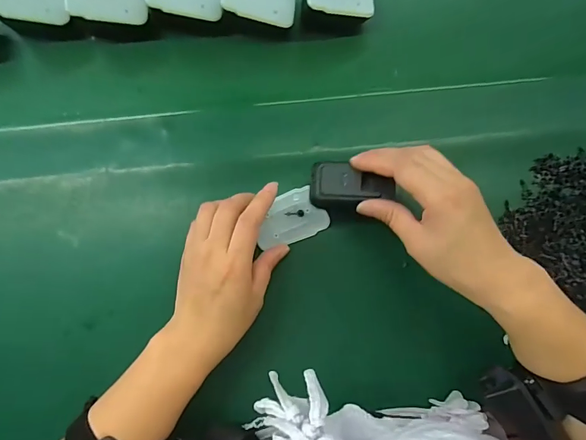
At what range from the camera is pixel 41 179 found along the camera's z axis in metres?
0.338

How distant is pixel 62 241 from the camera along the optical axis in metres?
0.340

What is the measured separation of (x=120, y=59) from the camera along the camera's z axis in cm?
37.7

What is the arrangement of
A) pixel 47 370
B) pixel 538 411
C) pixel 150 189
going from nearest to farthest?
pixel 538 411 → pixel 150 189 → pixel 47 370

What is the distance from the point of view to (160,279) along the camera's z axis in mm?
359

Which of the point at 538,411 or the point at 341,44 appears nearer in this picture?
the point at 538,411

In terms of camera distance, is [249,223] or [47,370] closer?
[249,223]

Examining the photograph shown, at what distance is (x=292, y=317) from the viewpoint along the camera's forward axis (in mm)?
363

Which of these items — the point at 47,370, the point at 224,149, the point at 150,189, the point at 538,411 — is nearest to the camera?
the point at 538,411

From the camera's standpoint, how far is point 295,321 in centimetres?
36.3

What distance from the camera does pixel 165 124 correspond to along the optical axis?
1.165ft

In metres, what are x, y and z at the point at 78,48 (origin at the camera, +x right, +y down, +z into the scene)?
(-0.213, -0.171, 0.374)

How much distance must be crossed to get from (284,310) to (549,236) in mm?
255

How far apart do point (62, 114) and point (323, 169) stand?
0.978 feet

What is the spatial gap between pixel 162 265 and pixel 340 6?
0.292m

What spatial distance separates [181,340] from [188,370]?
22 millimetres

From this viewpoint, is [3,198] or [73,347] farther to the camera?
[73,347]

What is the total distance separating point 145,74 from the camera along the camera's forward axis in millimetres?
380

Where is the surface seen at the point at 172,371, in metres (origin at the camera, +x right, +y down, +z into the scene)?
(-0.088, 0.111, 0.275)

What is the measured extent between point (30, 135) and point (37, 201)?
0.200 feet

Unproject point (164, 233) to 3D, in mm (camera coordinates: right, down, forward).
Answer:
(-120, 13, 353)

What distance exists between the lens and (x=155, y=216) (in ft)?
1.144

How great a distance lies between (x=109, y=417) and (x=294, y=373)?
15.8 cm
